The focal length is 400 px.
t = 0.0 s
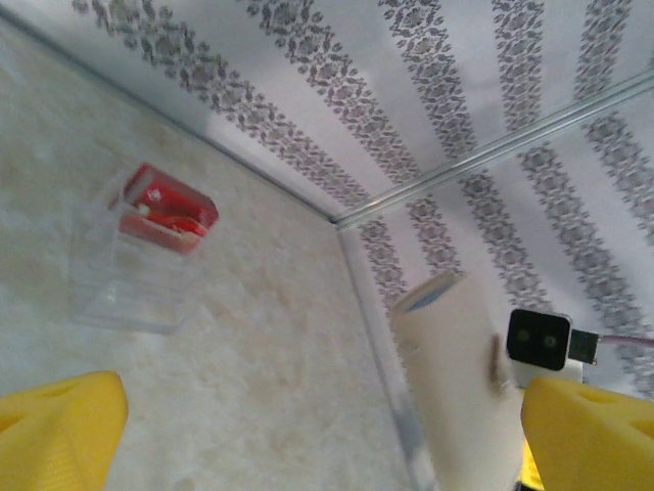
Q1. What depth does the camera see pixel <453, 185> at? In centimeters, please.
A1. 95.1 centimetres

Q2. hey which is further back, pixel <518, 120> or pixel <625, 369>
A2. Pixel <518, 120>

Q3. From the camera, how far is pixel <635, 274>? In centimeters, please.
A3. 74.9 centimetres

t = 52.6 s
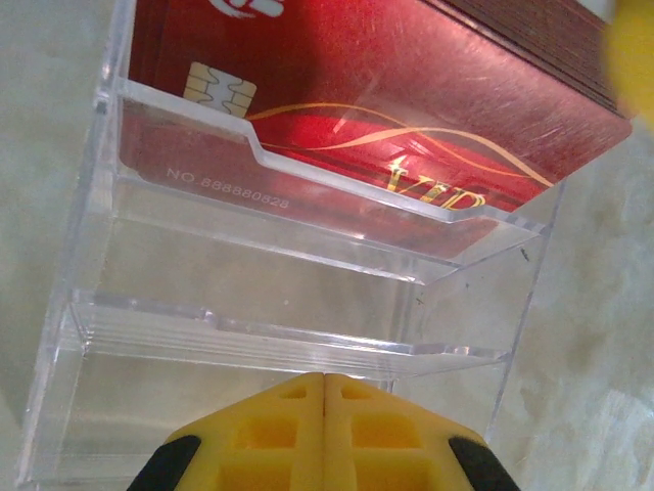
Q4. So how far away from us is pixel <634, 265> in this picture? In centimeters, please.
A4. 21.3 centimetres

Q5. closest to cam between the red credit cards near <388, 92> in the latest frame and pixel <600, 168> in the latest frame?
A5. The red credit cards near <388, 92> in the latest frame

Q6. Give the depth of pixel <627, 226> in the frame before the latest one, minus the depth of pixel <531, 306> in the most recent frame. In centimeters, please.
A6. 58.7 centimetres

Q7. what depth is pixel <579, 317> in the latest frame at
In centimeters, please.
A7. 19.3 centimetres

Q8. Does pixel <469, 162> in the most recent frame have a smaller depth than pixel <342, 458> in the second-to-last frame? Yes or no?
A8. Yes

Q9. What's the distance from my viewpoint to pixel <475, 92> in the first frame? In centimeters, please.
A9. 72.3 centimetres

